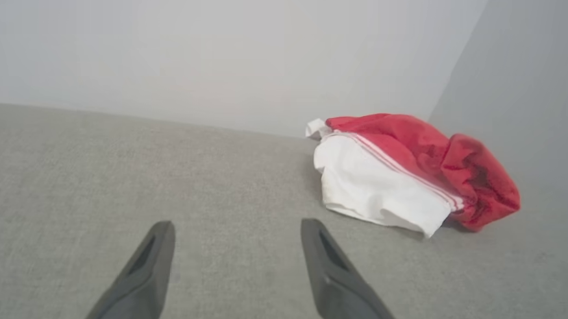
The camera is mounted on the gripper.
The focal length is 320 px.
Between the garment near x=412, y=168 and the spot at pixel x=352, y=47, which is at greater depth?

the spot at pixel x=352, y=47

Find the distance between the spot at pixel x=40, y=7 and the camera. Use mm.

466 millimeters

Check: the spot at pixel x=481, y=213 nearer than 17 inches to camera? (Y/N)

Y

